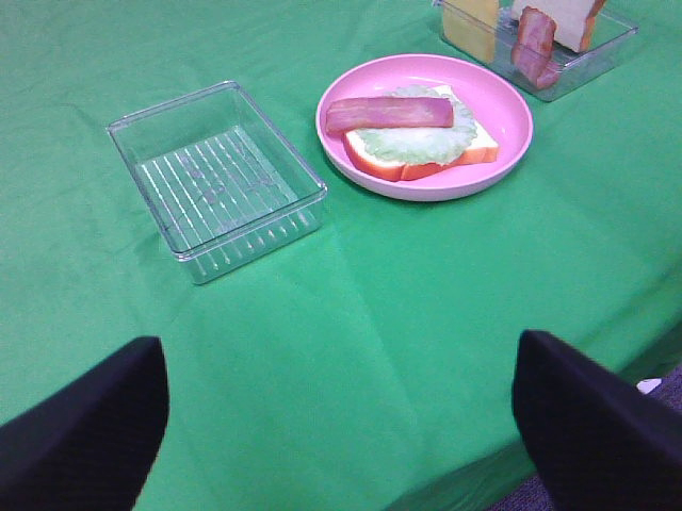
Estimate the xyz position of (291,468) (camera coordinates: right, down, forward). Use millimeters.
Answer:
(-30, 152, 339)

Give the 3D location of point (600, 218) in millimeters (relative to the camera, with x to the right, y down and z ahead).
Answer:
(232, -12, 469)

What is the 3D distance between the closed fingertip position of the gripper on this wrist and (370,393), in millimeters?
264

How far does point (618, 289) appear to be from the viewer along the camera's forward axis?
1.386 feet

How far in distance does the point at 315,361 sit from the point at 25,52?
576 millimetres

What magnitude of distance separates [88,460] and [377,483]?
0.927 ft

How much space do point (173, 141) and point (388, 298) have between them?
280 millimetres

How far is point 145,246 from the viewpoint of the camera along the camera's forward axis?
46.1cm

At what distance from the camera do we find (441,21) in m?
0.653

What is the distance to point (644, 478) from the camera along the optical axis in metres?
0.075

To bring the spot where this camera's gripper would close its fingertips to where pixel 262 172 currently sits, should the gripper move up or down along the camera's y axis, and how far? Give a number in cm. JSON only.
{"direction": "up", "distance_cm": 9.0}

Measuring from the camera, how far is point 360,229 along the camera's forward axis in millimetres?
467

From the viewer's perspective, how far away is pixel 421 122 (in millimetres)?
513

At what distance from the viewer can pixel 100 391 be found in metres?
0.091

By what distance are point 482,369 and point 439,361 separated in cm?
3.0

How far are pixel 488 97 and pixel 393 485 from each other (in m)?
0.397

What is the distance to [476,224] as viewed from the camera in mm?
468

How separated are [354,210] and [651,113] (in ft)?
1.123

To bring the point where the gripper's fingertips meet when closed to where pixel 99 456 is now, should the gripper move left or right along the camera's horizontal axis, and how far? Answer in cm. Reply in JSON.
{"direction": "left", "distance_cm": 4.0}

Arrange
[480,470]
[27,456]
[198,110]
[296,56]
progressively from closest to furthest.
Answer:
[27,456] → [480,470] → [198,110] → [296,56]

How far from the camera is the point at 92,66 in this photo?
0.648 metres

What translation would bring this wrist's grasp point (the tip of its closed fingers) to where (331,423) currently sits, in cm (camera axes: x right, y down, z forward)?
(-0.5, 9.8, 23.6)

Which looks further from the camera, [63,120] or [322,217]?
[63,120]

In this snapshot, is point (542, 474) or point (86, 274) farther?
point (86, 274)

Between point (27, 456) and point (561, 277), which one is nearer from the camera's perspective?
point (27, 456)

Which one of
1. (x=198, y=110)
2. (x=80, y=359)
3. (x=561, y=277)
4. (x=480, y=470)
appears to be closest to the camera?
(x=480, y=470)

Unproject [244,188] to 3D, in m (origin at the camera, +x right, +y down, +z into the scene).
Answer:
(-0.090, -0.041, 0.501)
